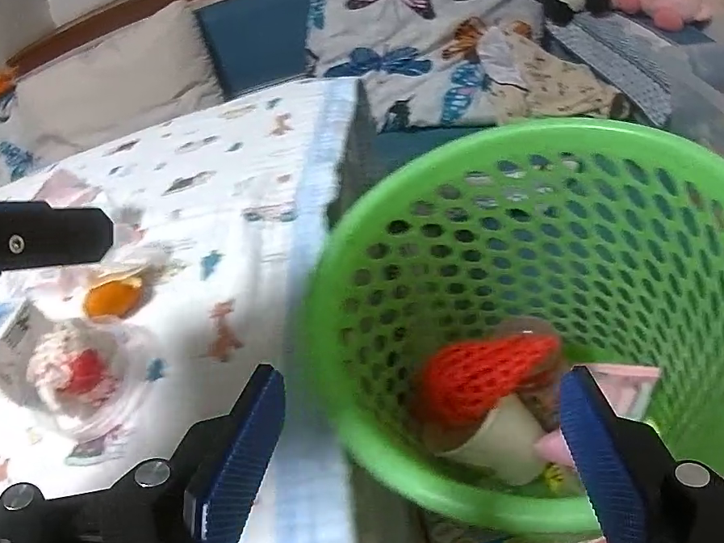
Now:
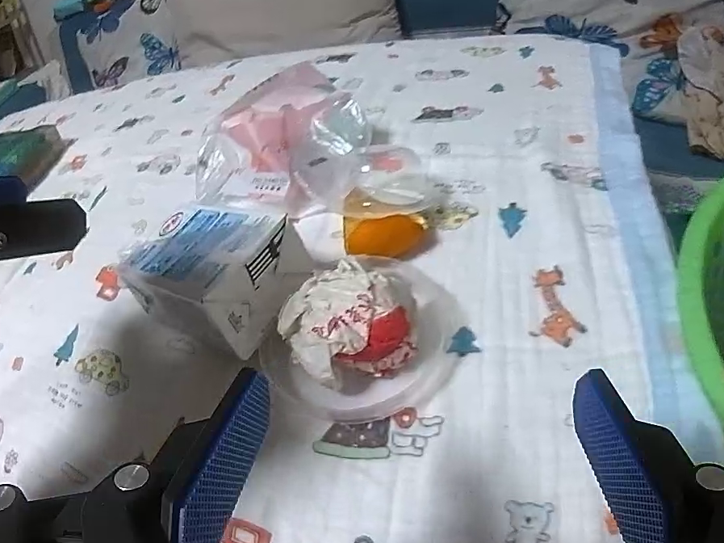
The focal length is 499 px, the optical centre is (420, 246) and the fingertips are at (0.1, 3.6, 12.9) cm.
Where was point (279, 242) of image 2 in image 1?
[27, 318]
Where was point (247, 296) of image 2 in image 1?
[11, 359]
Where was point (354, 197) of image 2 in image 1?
[92, 272]
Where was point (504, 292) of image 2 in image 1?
[190, 327]
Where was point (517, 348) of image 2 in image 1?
[191, 369]
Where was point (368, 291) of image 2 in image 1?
[64, 341]
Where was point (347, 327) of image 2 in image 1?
[56, 369]
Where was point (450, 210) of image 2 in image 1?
[168, 267]
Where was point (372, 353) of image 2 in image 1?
[78, 386]
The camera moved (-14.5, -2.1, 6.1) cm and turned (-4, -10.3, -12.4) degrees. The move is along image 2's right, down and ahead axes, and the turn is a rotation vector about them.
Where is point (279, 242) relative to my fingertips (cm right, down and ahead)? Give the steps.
Same point in image 1: (27, 318)
Lens distortion: too large to triangulate
Depth by eye: about 23.2 cm
Right of the camera: about -6.8 cm
Down from the camera: about -0.2 cm
From the fingertips = (right, down, depth) - fingertips = (-6.8, -0.2, 23.2) - (0.1, 3.6, 12.9) = (-6.9, -3.8, 10.3) cm
Between the fingers? no
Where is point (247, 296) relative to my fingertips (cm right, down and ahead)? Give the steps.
Same point in image 1: (11, 359)
Lens distortion: too large to triangulate
Depth by eye: about 21.9 cm
Right of the camera: about -8.0 cm
Down from the camera: about 2.3 cm
From the fingertips = (right, down, depth) - fingertips = (-8.0, 2.3, 21.9) - (0.1, 3.6, 12.9) = (-8.1, -1.3, 9.0) cm
Between the fingers? no
